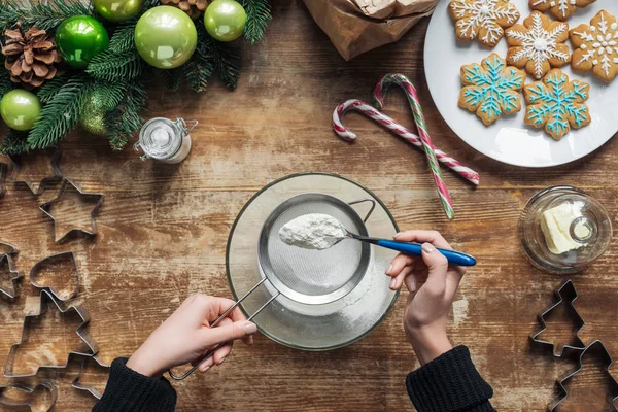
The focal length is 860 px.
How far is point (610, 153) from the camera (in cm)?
82.9
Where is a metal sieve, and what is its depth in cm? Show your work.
Location: (306, 263)
Edge pixels: (170, 376), (374, 201)
Size in the image = √((374 − 170)² + (376 − 201)²) = 269 px
Actual size ≈ 24.3 cm
Distance = focal length × actual size / size in the image = 860 × 24.3 / 269 = 77.7 cm
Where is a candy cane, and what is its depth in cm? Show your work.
Location: (397, 131)
Edge pixels: (337, 107), (478, 174)
Size in the image = √((478 − 337)² + (174 − 107)²) = 156 px
Actual size ≈ 14.8 cm
Distance = focal length × actual size / size in the image = 860 × 14.8 / 156 = 81.6 cm
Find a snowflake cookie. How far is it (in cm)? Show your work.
Location: (491, 89)
Edge pixels: (458, 103), (524, 72)
Size in the image = √((524 − 458)² + (103 − 72)²) = 73 px
Actual size ≈ 6.9 cm
Distance = focal length × actual size / size in the image = 860 × 6.9 / 73 = 81.3 cm
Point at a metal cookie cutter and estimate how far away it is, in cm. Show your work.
Location: (578, 321)
Edge pixels: (557, 356), (568, 279)
Size in the image = √((568 − 557)² + (356 − 279)²) = 78 px
Actual size ≈ 7.5 cm
Distance = focal length × actual size / size in the image = 860 × 7.5 / 78 = 82.7 cm
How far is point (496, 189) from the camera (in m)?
0.83
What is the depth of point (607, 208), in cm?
82.8
